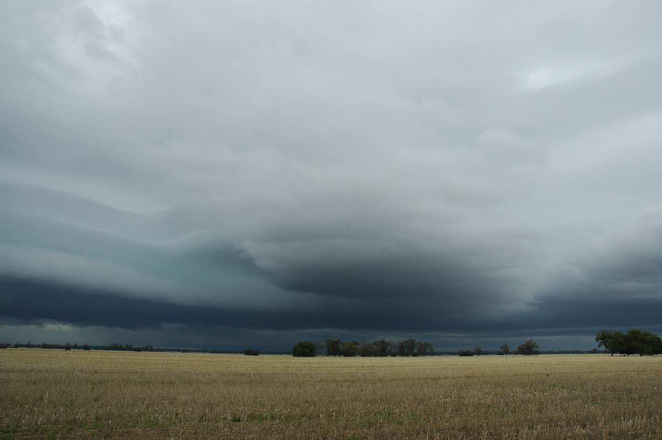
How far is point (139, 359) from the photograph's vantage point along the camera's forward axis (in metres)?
59.1

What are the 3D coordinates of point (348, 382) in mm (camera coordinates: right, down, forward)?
(1287, 11664, 28312)

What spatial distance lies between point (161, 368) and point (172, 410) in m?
27.7

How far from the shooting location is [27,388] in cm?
2094

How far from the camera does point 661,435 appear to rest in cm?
1240

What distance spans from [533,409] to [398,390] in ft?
27.0

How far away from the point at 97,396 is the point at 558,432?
19959 millimetres

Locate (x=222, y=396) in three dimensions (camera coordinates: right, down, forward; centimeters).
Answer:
(-543, 881, 1964)

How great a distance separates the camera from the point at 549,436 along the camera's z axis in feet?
39.7

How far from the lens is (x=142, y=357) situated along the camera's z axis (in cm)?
6781

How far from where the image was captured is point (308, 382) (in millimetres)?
27906

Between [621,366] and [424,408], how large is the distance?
46813 millimetres

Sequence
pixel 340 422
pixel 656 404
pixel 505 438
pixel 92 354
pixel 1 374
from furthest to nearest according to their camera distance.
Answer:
pixel 92 354
pixel 1 374
pixel 656 404
pixel 340 422
pixel 505 438

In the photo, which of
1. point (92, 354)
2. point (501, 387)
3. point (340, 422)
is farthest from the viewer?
point (92, 354)

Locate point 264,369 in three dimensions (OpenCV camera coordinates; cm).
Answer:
(-730, 1639, 4331)

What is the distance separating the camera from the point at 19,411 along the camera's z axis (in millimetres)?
15266

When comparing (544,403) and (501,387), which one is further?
(501,387)

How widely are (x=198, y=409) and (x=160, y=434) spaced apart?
3.81 m

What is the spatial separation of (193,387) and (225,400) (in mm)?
6396

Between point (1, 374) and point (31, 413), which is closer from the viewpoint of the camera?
point (31, 413)

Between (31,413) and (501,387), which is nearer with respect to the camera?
(31,413)

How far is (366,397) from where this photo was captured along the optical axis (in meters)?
19.8

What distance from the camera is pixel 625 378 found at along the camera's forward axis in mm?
30109
